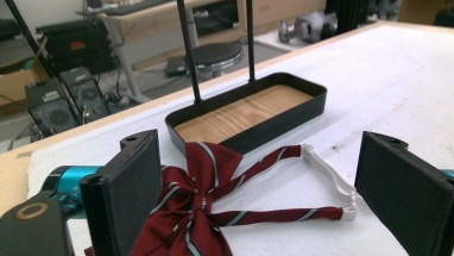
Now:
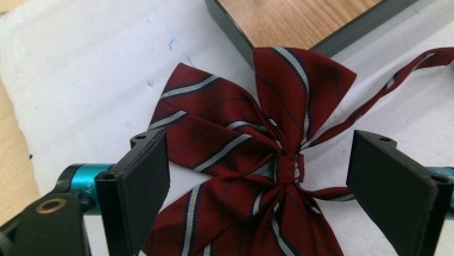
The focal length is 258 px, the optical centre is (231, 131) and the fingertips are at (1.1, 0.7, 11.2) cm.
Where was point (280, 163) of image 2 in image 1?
[195, 199]
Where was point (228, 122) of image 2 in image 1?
[168, 183]
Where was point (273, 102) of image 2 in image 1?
[195, 169]
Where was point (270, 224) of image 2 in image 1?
[184, 236]
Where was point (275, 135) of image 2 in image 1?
[194, 186]
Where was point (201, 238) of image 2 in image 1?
out of view
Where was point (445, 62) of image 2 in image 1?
[296, 154]
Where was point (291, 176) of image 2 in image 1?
[200, 205]
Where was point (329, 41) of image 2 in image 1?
[229, 142]
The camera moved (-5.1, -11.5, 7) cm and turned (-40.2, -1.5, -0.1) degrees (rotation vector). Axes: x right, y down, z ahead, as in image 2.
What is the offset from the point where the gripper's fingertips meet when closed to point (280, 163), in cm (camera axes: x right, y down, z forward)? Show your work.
Match in image 1: (195, 199)
Lens distortion: small
With the camera's turn undone = (195, 199) rotated by (40.2, 1.5, 0.1) degrees = (200, 8)
Disparity in y = 8 − 163 = -155 px
Pixels from centre = 8 − 131 = -123 px
Depth = (focal length × move down − pixels from centre × move ahead) / disparity = (258 × (-11.5) − (-123) × 7) / (-155) = (-2967 − (-861)) / (-155) = -2106 / (-155) = 13.6 cm
Right of the camera = (x − centre x) × depth / focal length = (280 − 231) × 13.6 / 258 = 2.6 cm
Down from the camera = (y − centre y) × depth / focal length = (163 − 131) × 13.6 / 258 = 1.7 cm
Offset = (right, down, depth) − fingertips = (2.6, 1.7, 13.6) − (1.1, 0.7, 11.2) = (1.5, 1.0, 2.4) cm
Is that point where the fingertips would close? no
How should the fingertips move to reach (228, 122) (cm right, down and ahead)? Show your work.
Match in image 1: (168, 183)
Lens distortion: small
With the camera's turn undone = (168, 183) rotated by (40.2, 1.5, 0.1) degrees = (168, -11)
Disparity in y = -11 − 122 = -133 px
Pixels from centre = -11 − 131 = -142 px
Depth = (focal length × move down − pixels from centre × move ahead) / disparity = (258 × (-11.5) − (-142) × 7) / (-133) = (-2967 − (-994)) / (-133) = -1973 / (-133) = 14.8 cm
Right of the camera = (x − centre x) × depth / focal length = (228 − 231) × 14.8 / 258 = -0.2 cm
Down from the camera = (y − centre y) × depth / focal length = (122 − 131) × 14.8 / 258 = -0.5 cm
Offset = (right, down, depth) − fingertips = (-0.2, -0.5, 14.8) − (1.1, 0.7, 11.2) = (-1.3, -1.2, 3.6) cm
Is that point where the fingertips would close? no
